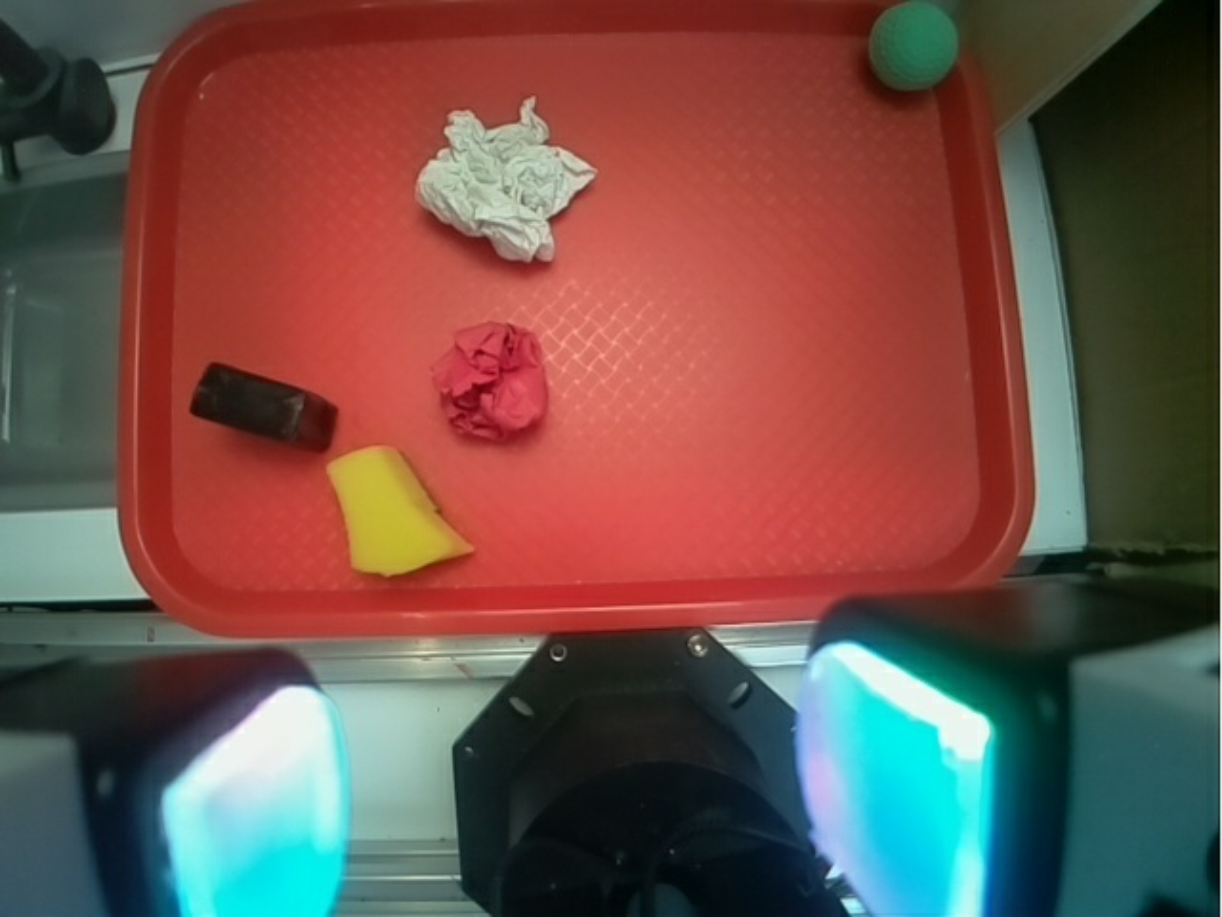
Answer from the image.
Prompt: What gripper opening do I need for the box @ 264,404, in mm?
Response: 22 millimetres

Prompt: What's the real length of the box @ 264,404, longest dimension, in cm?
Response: 5.5 centimetres

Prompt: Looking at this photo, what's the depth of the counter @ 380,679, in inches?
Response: 11.0 inches

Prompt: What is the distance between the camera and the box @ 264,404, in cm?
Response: 24.1 centimetres

